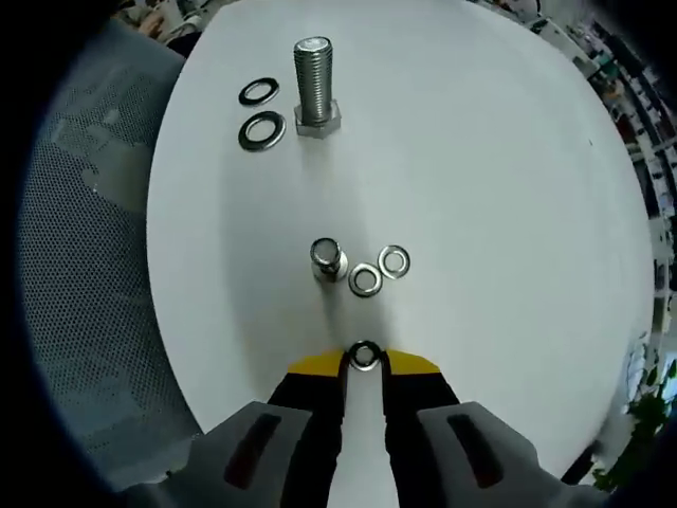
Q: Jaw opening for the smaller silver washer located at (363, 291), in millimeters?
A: 19
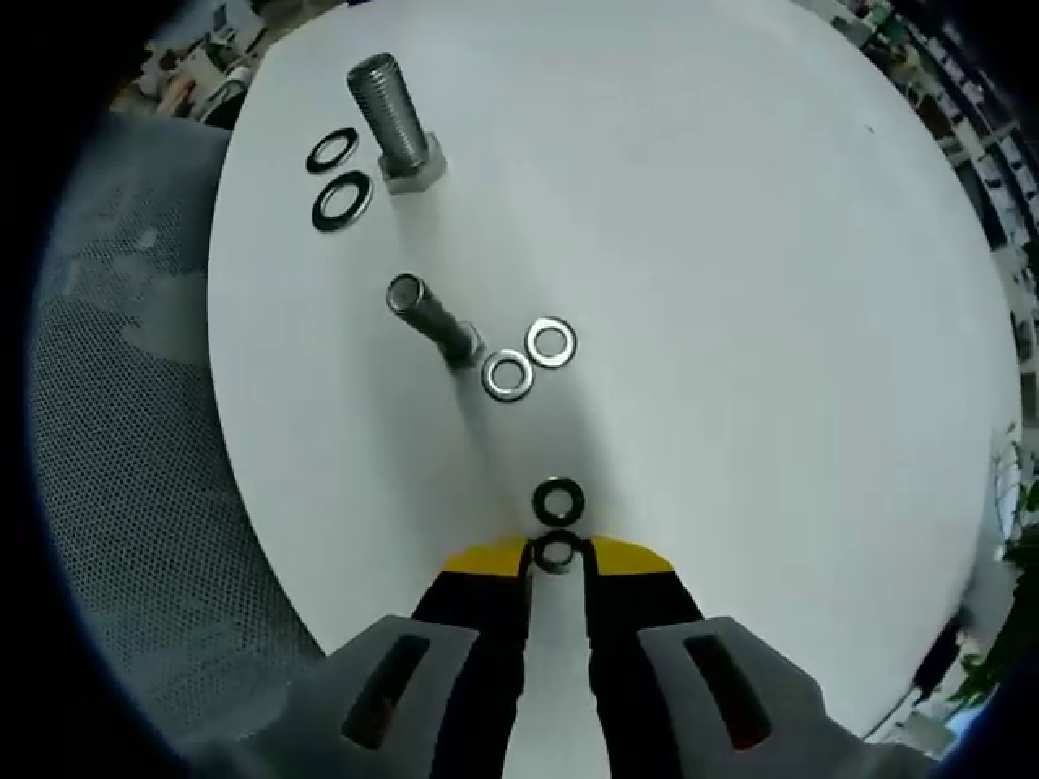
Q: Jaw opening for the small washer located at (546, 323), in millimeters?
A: 19
